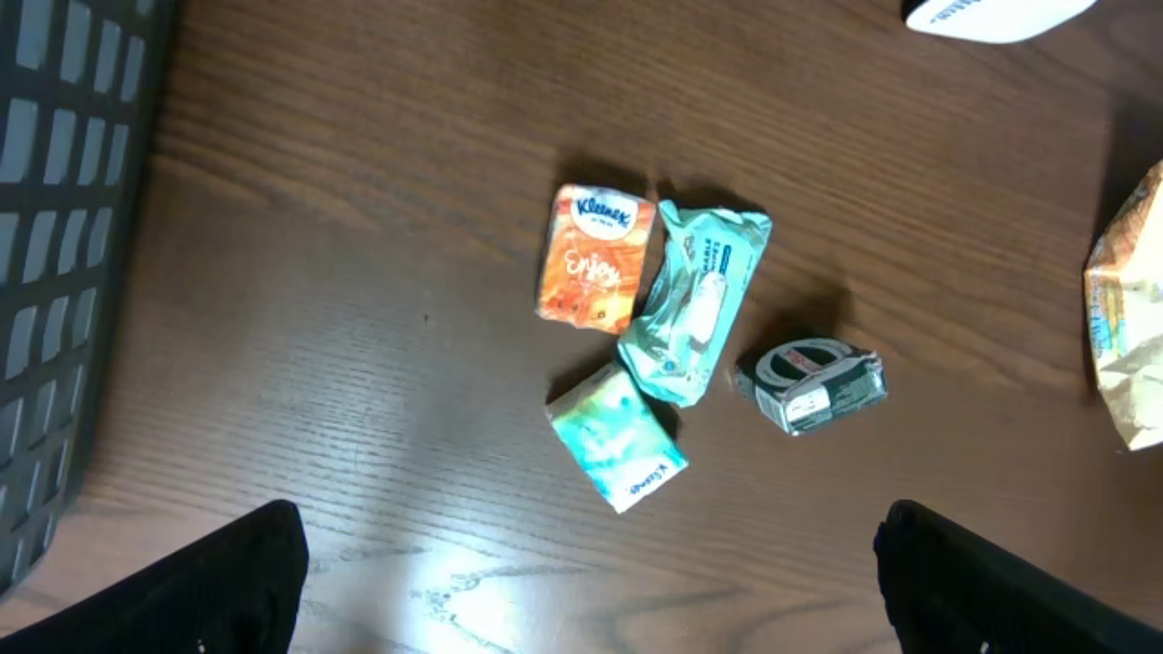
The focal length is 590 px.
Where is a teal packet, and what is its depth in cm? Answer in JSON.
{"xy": [673, 342], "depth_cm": 32.8}
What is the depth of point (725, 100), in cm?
34.4
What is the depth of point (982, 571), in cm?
7.1
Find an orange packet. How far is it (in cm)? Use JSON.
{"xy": [604, 218], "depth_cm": 31.3}
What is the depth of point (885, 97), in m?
0.362
